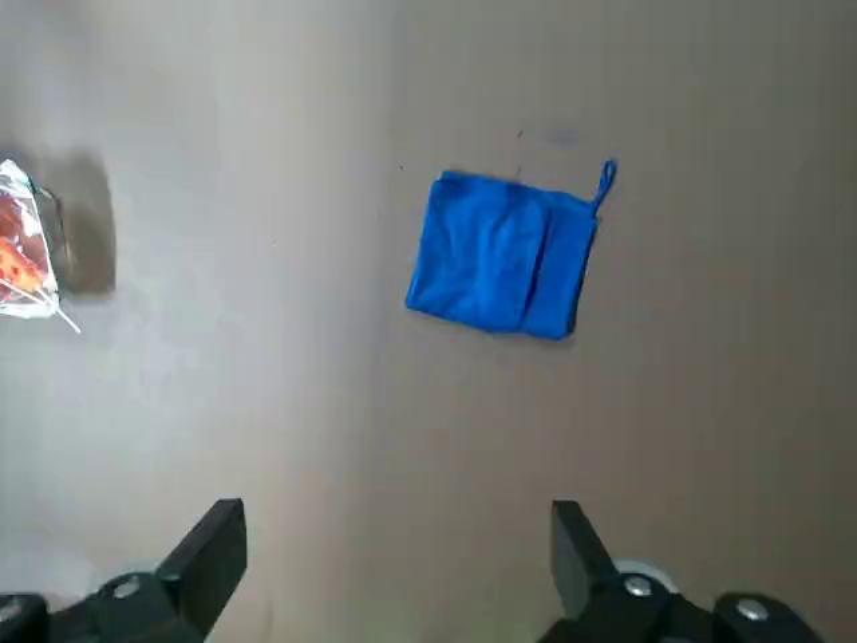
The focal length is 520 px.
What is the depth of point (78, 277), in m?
0.571
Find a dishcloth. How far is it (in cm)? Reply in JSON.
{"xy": [502, 253], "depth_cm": 52.8}
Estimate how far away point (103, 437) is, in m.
0.606
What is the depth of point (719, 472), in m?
0.569
